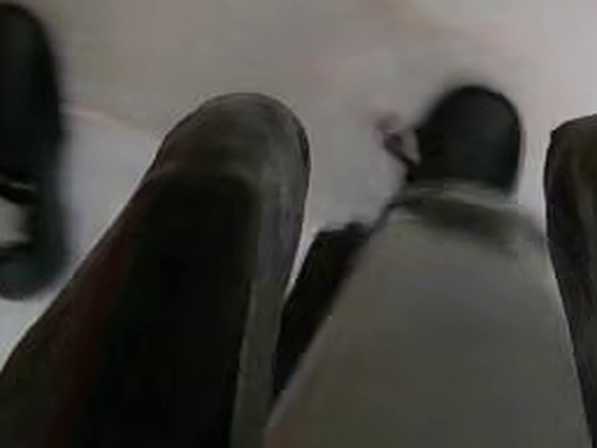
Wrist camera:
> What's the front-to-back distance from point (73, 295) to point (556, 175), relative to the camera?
3.0 cm
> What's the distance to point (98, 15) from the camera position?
62.1 cm
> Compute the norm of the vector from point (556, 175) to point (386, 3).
52.7 cm
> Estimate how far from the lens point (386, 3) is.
60.5 cm
